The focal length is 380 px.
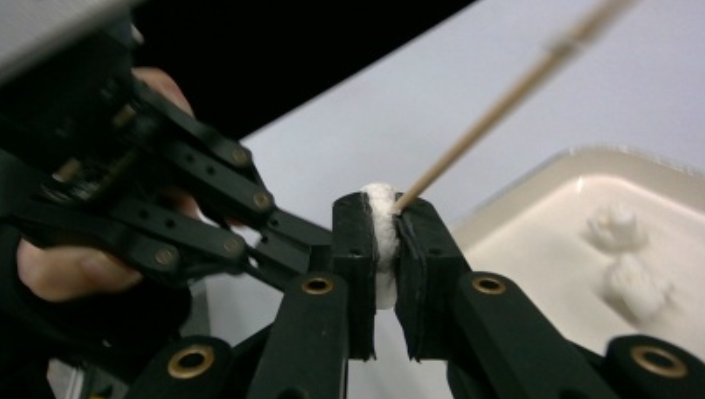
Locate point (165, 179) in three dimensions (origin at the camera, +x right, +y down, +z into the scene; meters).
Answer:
(-0.078, -0.008, 0.156)

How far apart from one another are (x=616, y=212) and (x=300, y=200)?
238mm

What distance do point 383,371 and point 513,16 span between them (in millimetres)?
436

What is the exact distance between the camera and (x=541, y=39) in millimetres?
385

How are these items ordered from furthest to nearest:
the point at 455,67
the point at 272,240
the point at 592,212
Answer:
1. the point at 455,67
2. the point at 592,212
3. the point at 272,240

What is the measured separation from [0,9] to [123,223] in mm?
70

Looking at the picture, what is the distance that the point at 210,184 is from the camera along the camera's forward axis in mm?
144

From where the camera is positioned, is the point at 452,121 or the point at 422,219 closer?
the point at 422,219

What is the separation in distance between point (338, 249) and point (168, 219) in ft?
0.28

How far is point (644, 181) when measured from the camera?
0.691ft

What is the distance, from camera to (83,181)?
129 mm

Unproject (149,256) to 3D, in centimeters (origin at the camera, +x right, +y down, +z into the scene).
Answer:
(-7.2, 2.0, 13.2)

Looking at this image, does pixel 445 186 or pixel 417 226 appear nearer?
pixel 417 226

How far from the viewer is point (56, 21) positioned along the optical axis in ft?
0.31

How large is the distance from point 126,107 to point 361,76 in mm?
401

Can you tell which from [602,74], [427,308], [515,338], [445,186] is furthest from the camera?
[602,74]

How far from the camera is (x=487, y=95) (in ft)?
1.15

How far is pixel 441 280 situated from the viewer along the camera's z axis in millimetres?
75

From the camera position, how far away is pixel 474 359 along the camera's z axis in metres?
0.07

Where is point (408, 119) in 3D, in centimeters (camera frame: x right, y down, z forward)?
(5.4, -7.8, 37.2)

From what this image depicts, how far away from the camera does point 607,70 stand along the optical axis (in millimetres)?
305

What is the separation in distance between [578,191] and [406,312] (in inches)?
7.54
